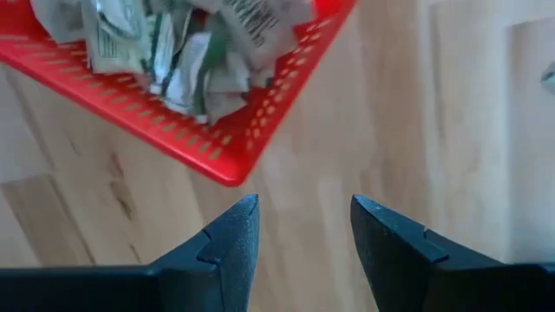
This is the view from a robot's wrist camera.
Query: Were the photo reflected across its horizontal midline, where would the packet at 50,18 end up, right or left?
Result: Left
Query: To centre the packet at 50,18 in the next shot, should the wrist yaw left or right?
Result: Left
